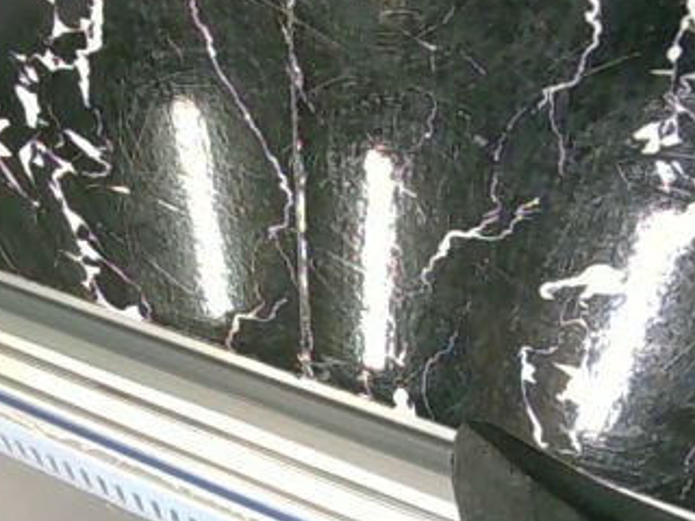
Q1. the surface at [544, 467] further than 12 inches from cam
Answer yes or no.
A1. no

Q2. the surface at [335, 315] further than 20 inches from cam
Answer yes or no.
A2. no

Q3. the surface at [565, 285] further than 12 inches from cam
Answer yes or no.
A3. no

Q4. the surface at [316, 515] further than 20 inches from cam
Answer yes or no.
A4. no

